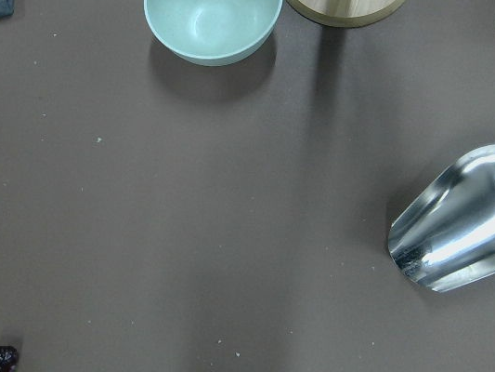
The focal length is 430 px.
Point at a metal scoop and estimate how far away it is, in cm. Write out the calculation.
Position in the image: (470, 228)
Edge pixels: (450, 167), (490, 274)
Size in pixels = √((490 - 450)² + (274 - 167)²) = 114 px
True size ≈ 9.2 cm
Depth = focal length · true size / size in pixels = 430 · 9.2 / 114 = 34.7 cm
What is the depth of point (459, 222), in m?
0.363
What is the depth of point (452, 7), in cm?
44.2
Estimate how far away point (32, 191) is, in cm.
43.5
